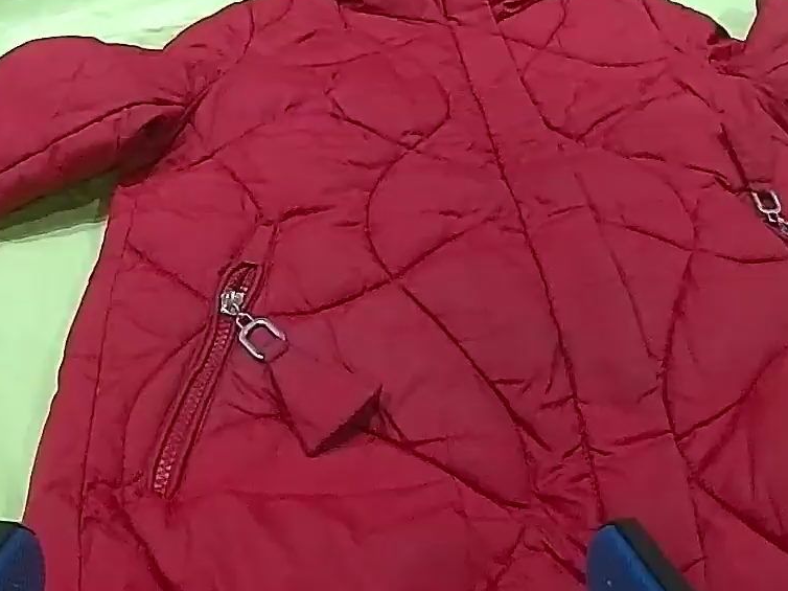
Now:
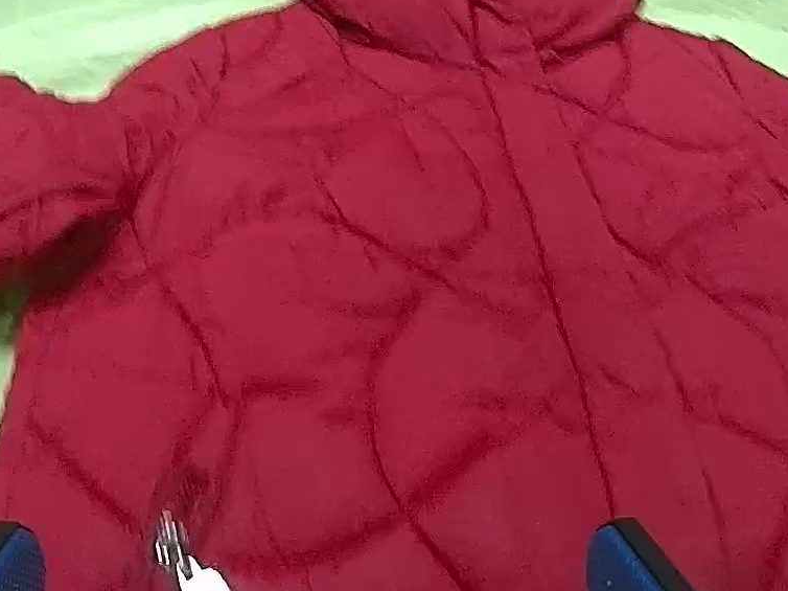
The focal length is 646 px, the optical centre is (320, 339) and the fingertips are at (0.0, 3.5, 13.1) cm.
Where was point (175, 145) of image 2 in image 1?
[221, 76]
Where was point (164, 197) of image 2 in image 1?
[216, 107]
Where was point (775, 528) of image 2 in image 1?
[675, 292]
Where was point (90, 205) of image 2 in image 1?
[165, 109]
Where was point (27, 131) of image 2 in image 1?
[114, 66]
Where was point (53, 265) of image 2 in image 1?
[137, 151]
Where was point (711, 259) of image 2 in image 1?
[622, 133]
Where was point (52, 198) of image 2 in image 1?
[138, 105]
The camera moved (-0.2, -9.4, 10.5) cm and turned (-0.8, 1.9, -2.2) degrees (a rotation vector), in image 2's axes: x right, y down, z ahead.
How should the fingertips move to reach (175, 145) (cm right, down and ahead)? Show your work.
In image 1: (221, 76)
Lens distortion: too large to triangulate
Depth by eye: about 33.8 cm
Right of the camera: about -8.0 cm
Down from the camera: about -10.6 cm
From the fingertips = (right, down, depth) - fingertips = (-8.0, -10.6, 33.8) - (0.0, 3.5, 13.1) = (-8.0, -14.1, 20.7) cm
Between the fingers? no
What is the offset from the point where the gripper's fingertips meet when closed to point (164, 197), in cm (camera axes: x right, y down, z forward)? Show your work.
In image 1: (216, 107)
Lens distortion: too large to triangulate
Depth by eye: about 31.3 cm
Right of the camera: about -7.9 cm
Down from the camera: about -7.1 cm
From the fingertips = (right, down, depth) - fingertips = (-7.9, -7.1, 31.3) - (0.0, 3.5, 13.1) = (-7.9, -10.6, 18.2) cm
Between the fingers? no
